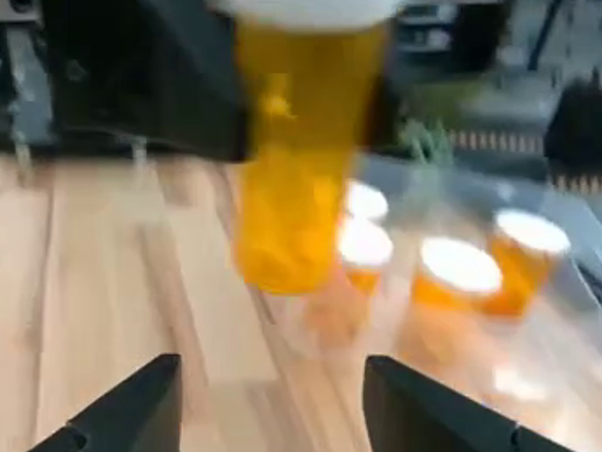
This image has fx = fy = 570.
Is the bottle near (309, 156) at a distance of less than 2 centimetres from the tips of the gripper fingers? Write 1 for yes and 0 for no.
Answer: 0
